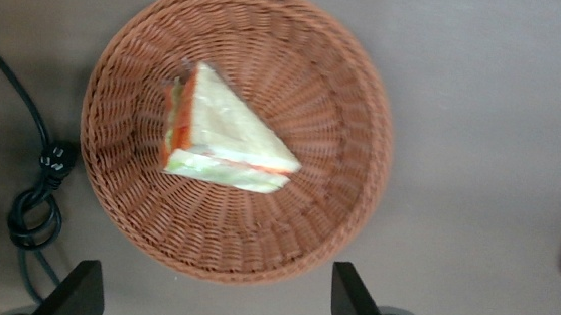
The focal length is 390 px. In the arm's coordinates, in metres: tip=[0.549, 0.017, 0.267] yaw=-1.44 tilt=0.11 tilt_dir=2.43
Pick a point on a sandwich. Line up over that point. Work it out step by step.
Sandwich: pixel (222, 135)
Going straight down, the gripper lands at: (250, 156)
Offset right in the image ≈ -0.022 m
Offset up in the image ≈ 0.020 m
Image right, in the arm's axes = (cos(yaw), sin(yaw)) = (cos(-1.44), sin(-1.44)) = (0.130, -0.991)
Image up, in the arm's axes = (-sin(yaw), cos(yaw)) = (0.991, 0.130)
Move = offset right × image right + offset up × image up = -0.022 × (0.130, -0.991) + 0.020 × (0.991, 0.130) = (0.017, 0.024) m
New position = tip + move = (0.549, 0.017) + (0.017, 0.024) = (0.566, 0.041) m
Distance to move = √(0.017² + 0.024²) = 0.029 m
Already lined up (within 0.02 m)? 0.029 ≥ 0.02, so no
